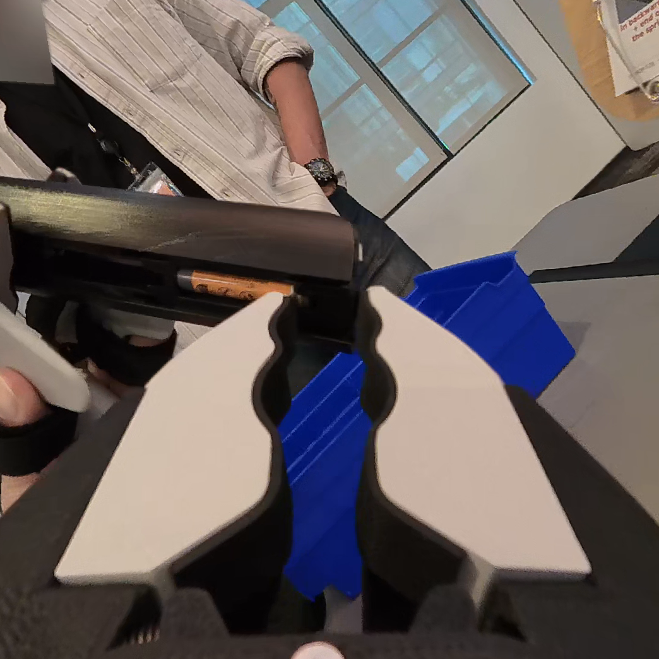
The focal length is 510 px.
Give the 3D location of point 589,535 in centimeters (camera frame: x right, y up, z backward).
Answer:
(3.5, -2.7, -6.8)

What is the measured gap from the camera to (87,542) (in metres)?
0.07

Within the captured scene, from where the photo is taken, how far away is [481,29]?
3.12 meters

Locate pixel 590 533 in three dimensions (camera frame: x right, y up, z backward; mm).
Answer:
(35, -27, -69)

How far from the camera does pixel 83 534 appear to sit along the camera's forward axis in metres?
0.07

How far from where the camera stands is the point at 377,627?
338 millimetres

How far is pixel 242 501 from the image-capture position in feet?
0.24

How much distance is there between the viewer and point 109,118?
0.76 meters

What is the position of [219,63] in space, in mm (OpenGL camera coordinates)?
(-186, 450, -848)

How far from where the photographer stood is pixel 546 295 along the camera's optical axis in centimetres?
55.4

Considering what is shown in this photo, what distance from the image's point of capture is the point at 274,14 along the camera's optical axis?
2.94 meters

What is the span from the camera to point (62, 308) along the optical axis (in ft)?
0.69
